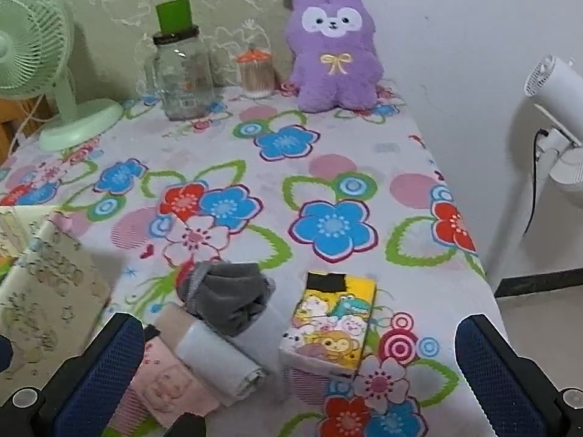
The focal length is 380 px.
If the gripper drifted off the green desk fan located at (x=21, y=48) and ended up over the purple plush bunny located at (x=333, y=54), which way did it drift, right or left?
right
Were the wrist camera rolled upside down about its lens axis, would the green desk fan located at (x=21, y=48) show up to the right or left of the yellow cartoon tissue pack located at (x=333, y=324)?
right
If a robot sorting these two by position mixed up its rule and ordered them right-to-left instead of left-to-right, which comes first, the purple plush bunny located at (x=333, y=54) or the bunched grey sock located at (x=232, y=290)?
the purple plush bunny
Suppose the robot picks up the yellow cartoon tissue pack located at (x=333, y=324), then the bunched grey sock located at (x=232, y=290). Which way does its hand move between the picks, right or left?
left
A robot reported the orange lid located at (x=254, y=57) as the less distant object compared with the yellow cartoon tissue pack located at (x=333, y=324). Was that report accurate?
no
